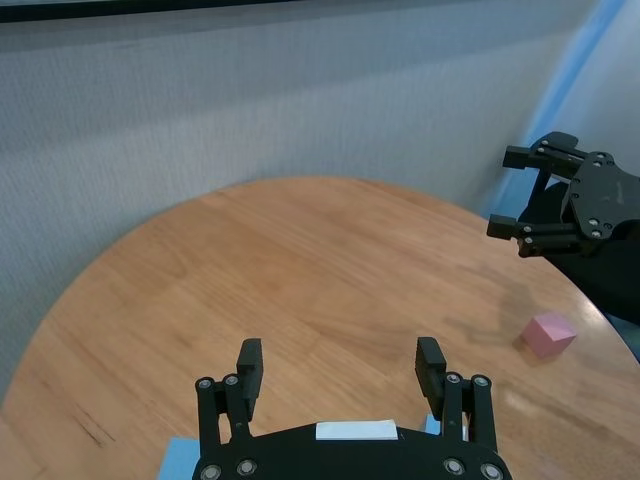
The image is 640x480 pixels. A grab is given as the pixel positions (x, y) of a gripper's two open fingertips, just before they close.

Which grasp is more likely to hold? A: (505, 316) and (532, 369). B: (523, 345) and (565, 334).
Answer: B

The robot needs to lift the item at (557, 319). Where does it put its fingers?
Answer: [[529, 315], [560, 368]]

